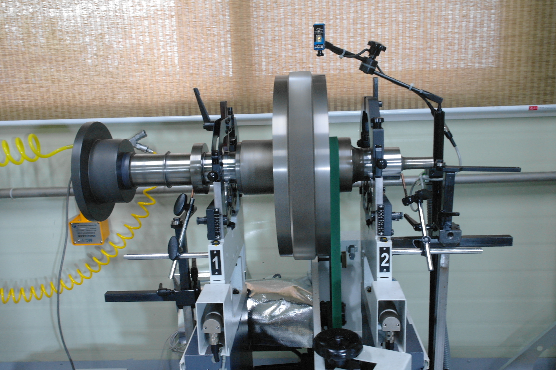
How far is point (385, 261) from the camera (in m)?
0.89
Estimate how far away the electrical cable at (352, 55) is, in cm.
102.5
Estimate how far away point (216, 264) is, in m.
0.91
